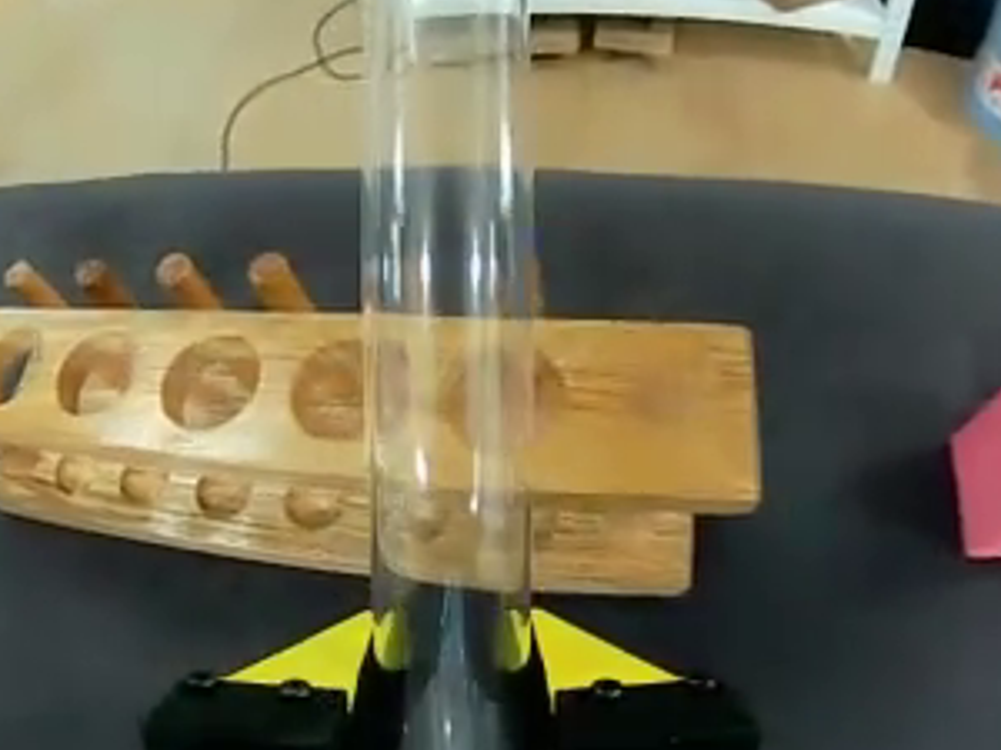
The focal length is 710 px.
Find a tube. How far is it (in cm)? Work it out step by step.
Location: (445, 188)
Endpoints: (372, 471), (522, 471)
Size in pixels = 522 - 372 = 150 px
Actual size ≈ 2.1 cm
Depth = focal length · actual size / size in pixels = 710 · 2.1 / 150 = 9.9 cm
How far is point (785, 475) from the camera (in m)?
0.197
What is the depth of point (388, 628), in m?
0.096
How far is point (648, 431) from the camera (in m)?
0.118
